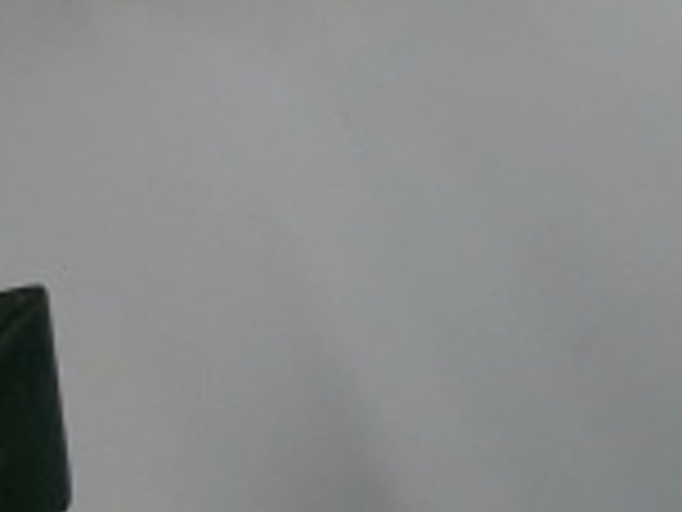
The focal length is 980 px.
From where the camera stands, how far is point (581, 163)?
0.748ft

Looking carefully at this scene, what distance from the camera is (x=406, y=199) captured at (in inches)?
8.86

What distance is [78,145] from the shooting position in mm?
237

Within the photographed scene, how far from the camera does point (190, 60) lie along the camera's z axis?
24.8cm

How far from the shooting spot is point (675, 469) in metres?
0.190

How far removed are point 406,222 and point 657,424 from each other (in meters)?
0.071

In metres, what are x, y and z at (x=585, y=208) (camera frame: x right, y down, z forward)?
(0.057, -0.011, 0.222)

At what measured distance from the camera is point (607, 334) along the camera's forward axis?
0.205 meters

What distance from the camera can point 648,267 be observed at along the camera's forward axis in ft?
0.699

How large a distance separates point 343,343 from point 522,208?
0.173 ft

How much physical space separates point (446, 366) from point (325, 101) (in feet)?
0.249

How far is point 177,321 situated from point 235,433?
0.029 m

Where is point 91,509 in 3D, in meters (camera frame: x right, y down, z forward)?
(-0.047, 0.049, 0.193)

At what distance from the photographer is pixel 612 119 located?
9.21 inches

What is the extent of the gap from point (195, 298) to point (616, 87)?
4.55 inches

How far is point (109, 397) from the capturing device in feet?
0.670

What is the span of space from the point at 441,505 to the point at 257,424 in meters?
0.040

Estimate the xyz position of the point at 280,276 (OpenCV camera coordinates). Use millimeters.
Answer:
(-13, 4, 216)
